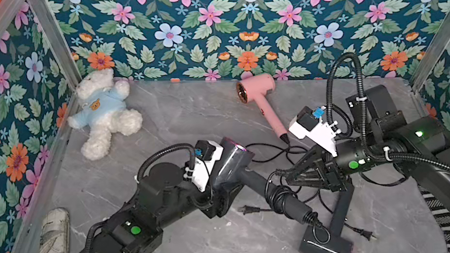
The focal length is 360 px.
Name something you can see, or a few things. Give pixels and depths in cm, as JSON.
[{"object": "white teddy bear blue shirt", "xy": [101, 98], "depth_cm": 106.7}]
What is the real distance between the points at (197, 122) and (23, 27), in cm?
55.3
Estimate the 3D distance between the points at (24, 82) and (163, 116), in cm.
39.9
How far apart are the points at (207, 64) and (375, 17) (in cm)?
54.4
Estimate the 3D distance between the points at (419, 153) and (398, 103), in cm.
82.2
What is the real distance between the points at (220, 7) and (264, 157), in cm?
46.0
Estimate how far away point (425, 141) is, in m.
0.501
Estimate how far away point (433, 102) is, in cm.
118.3
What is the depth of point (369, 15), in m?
1.070
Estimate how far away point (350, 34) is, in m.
1.122
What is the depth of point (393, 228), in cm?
90.6
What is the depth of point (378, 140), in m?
0.557
